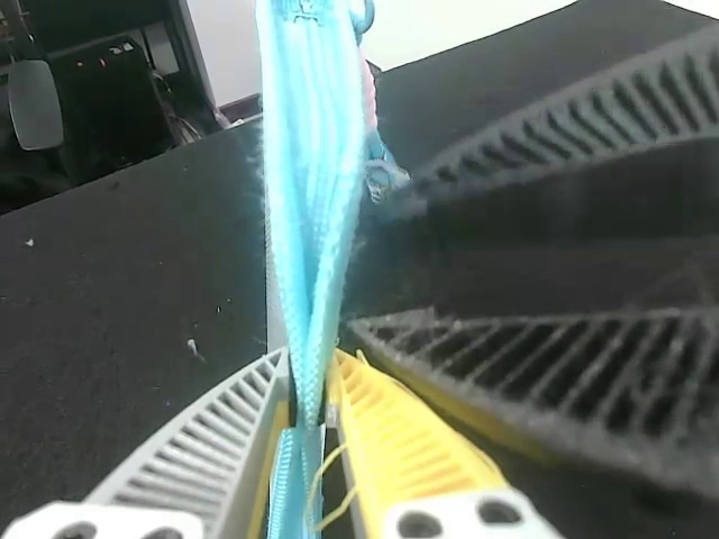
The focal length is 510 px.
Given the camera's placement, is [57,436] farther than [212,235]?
No

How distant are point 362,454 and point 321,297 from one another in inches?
1.52

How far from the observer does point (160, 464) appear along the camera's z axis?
0.284ft

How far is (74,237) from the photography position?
40.9cm

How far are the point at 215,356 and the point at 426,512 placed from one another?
266mm

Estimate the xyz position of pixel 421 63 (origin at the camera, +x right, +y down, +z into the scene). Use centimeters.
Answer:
(7.7, -20.6, 52.9)

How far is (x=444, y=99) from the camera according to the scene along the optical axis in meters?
0.482

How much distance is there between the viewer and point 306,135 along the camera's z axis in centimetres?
13.4

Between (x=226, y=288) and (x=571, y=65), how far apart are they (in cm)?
39.0

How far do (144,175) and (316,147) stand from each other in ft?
1.197

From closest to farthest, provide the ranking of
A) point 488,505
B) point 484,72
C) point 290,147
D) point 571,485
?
1. point 488,505
2. point 290,147
3. point 571,485
4. point 484,72

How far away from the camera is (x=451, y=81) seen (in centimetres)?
50.0

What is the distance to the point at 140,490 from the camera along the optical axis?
0.268 ft

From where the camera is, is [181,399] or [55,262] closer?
[181,399]

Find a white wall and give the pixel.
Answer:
(449, 17)

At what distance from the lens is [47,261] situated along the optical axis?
39.4 centimetres

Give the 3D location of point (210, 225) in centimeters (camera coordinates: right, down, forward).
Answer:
(-10.7, -3.0, 40.2)

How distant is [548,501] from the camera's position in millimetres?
249
